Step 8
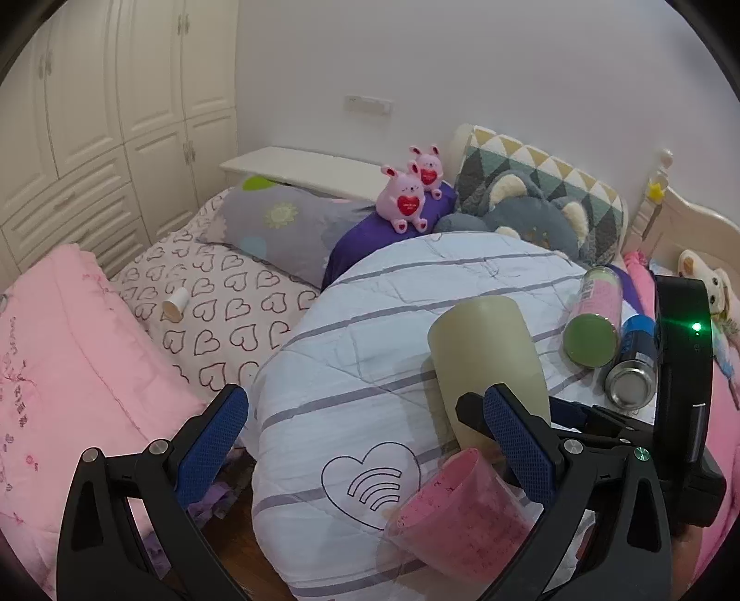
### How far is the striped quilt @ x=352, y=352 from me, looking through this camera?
22.7 cm

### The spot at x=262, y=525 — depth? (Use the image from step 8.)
13.2 cm

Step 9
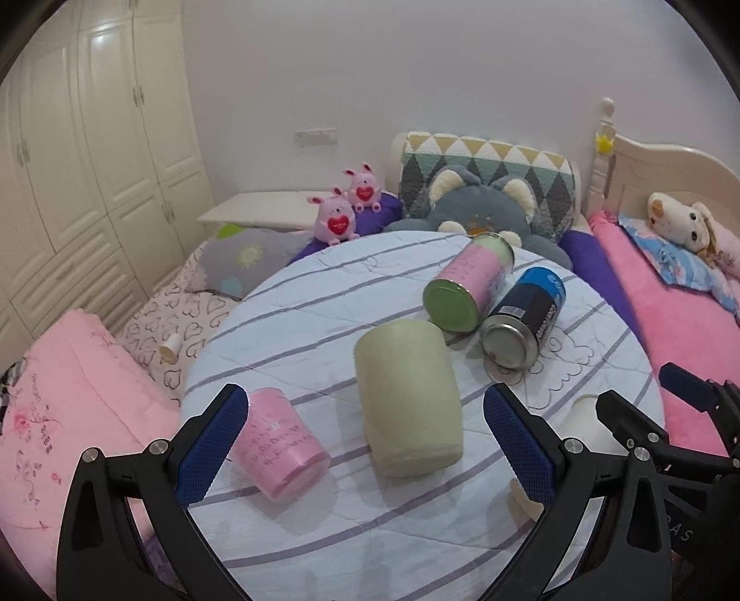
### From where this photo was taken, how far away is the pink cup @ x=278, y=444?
16.2 cm

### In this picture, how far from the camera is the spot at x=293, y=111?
115.9 cm

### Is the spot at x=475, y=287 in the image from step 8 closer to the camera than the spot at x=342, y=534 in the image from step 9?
no

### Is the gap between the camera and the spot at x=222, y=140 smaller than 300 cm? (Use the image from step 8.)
yes

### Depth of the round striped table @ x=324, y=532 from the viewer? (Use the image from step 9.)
15.4 cm

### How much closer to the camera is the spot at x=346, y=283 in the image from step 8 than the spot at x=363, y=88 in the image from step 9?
68.6 cm

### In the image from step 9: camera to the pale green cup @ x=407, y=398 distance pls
17.5 cm

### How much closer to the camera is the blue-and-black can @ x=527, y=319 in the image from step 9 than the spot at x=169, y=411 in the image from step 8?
16.1 cm

